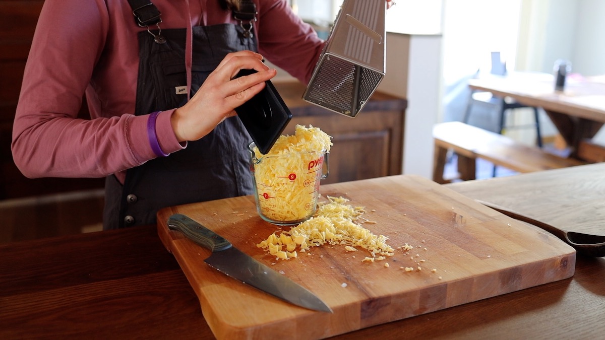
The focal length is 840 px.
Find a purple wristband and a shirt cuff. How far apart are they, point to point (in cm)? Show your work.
Purple wristband: pixel (154, 135), depth ~ 134.5 cm
Shirt cuff: pixel (167, 133), depth ~ 134.3 cm
Gap across the image ~ 2.1 cm
Depth gap = 134.5 - 134.3 = 0.2 cm
Straight-line distance = sqrt(gap across the image**2 + depth gap**2) = sqrt(2.1**2 + 0.2**2) = 2.1 cm
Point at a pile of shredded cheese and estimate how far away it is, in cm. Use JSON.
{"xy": [329, 233], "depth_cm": 134.9}
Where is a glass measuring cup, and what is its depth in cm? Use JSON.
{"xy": [287, 184], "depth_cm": 139.2}
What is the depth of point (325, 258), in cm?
129.6
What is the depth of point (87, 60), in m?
1.429
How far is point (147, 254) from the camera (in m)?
1.399
